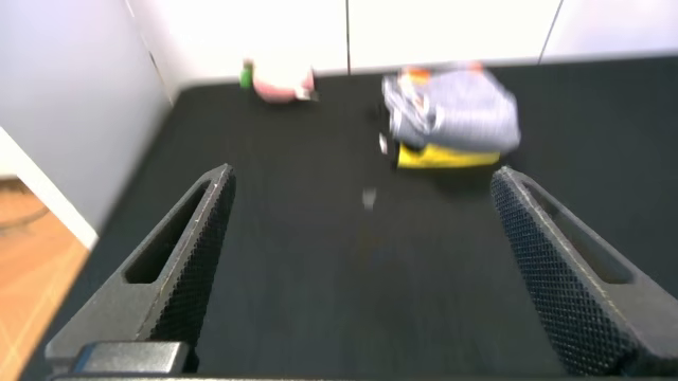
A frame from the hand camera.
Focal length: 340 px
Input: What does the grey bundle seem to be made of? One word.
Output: fabric
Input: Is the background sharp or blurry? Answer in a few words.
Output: blurry, out of focus
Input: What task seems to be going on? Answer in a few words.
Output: handling folded cloths
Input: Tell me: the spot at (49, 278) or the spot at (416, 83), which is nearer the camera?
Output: spot at (416, 83)
